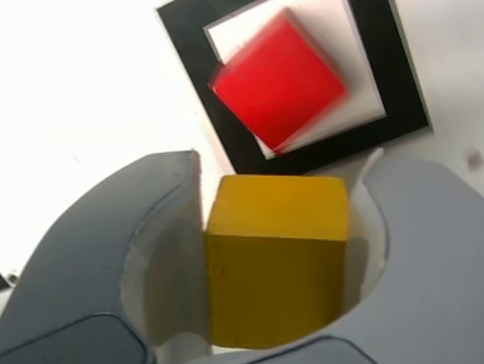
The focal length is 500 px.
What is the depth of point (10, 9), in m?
0.240
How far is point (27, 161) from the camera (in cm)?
27.8
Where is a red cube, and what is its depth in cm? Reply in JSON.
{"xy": [278, 83], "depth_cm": 21.0}
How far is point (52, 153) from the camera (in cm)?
27.4
